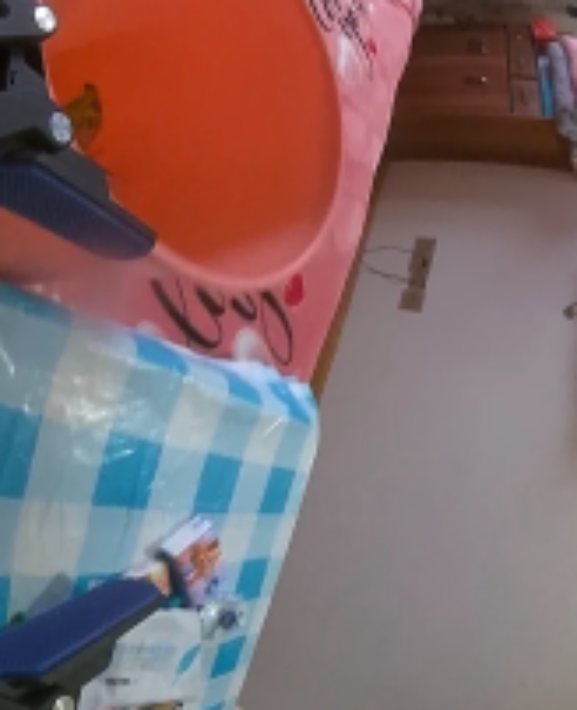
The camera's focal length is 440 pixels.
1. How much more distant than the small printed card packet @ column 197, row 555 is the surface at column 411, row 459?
43.2 inches
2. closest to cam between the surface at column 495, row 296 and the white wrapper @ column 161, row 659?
the white wrapper @ column 161, row 659
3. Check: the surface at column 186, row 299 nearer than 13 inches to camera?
nope
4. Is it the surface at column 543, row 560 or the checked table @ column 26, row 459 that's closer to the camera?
the checked table @ column 26, row 459
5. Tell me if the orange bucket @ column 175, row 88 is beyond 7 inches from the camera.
yep
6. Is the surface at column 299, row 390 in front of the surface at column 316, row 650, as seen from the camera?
yep
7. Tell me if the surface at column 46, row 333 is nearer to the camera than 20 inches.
yep
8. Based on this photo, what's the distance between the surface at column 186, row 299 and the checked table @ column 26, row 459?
10.9 inches
